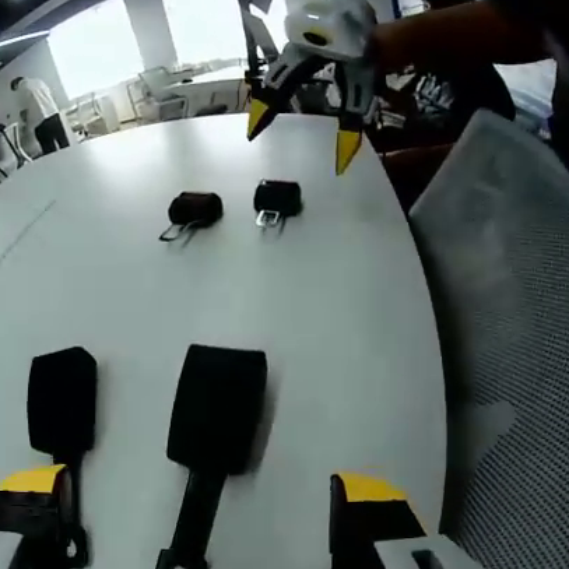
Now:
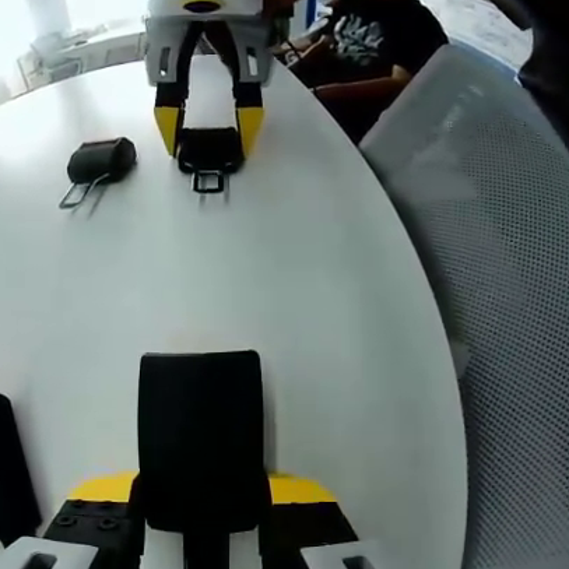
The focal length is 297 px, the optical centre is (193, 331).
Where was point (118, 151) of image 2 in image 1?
[208, 203]
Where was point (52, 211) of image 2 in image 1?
[152, 238]
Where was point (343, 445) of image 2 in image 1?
[331, 442]
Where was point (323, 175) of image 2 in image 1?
[369, 235]
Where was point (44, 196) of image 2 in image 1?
[145, 222]
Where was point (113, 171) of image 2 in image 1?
[204, 219]
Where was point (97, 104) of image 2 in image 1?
[198, 150]
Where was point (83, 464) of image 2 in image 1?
[136, 415]
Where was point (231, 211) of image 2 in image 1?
[286, 259]
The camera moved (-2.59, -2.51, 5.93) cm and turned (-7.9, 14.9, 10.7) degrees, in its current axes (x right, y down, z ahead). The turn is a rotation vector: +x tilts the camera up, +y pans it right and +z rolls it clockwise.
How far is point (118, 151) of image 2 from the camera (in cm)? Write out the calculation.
Same point in image 1: (208, 203)
Lens distortion: too large to triangulate
Depth by eye: about 21.0 cm
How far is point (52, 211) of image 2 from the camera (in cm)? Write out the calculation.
Same point in image 1: (152, 238)
Lens distortion: too large to triangulate
Depth by eye: about 21.6 cm
